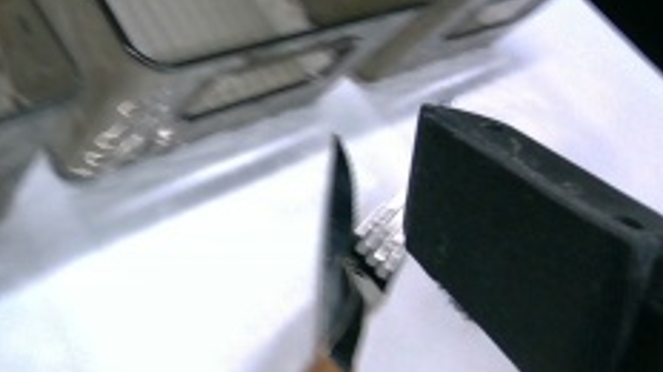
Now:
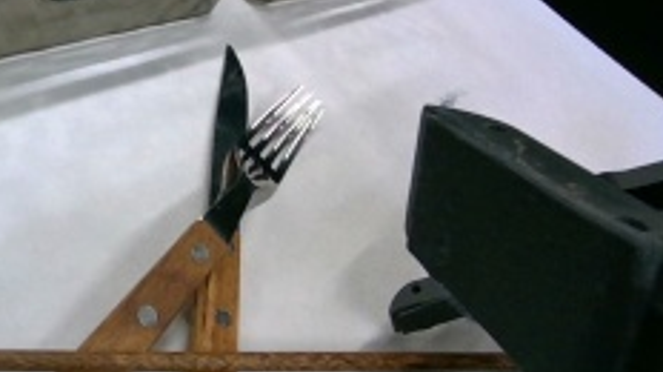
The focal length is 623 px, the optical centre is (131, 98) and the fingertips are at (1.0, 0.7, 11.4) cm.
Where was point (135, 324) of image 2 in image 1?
out of view
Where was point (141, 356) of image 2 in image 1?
out of view
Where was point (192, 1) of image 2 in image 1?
[307, 95]
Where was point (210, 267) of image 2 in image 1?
out of view
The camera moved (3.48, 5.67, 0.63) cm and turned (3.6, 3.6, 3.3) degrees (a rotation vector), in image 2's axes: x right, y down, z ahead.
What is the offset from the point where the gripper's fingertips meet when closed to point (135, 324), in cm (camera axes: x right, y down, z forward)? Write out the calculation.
In image 1: out of view, so can't triangulate
Estimated depth ≈ 17.3 cm
Right of the camera = (x - centre x) * depth / focal length = (135 - 131) * 17.3 / 623 = 0.1 cm
Down from the camera = (y - centre y) * depth / focal length = (324 - 98) * 17.3 / 623 = 6.3 cm
From the fingertips = (right, down, depth) - fingertips = (0.1, 6.3, 17.3) - (1.0, 0.7, 11.4) = (-0.9, 5.6, 5.9) cm
If I closed now, would that point be between the fingertips? no
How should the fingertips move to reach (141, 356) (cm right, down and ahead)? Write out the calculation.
In image 1: out of view, so can't triangulate
Estimated depth ≈ 16.9 cm
Right of the camera = (x - centre x) * depth / focal length = (141 - 131) * 16.9 / 623 = 0.3 cm
Down from the camera = (y - centre y) * depth / focal length = (356 - 98) * 16.9 / 623 = 7.0 cm
From the fingertips = (right, down, depth) - fingertips = (0.3, 7.0, 16.9) - (1.0, 0.7, 11.4) = (-0.7, 6.3, 5.5) cm
If I closed now, would that point be between the fingertips? no
